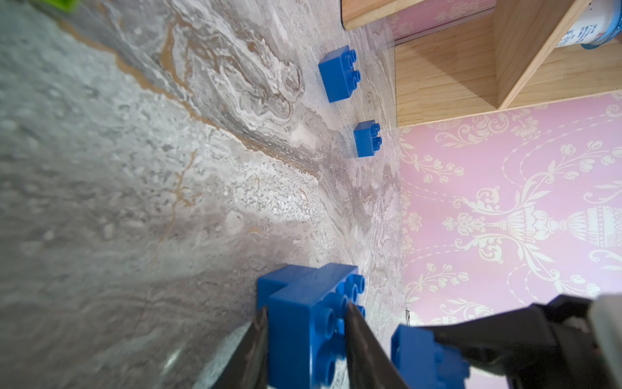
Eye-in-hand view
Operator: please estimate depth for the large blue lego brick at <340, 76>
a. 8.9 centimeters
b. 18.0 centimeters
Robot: b
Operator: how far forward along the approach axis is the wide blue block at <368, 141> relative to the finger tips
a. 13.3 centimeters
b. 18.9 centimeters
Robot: b
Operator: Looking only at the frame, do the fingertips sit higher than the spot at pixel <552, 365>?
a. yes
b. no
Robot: a
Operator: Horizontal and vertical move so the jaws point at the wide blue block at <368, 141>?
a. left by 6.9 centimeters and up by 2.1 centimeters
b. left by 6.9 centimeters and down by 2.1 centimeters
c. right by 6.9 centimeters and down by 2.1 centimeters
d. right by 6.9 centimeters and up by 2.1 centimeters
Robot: d
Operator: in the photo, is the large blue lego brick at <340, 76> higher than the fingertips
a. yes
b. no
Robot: a
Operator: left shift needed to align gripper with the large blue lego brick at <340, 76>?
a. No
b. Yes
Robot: a
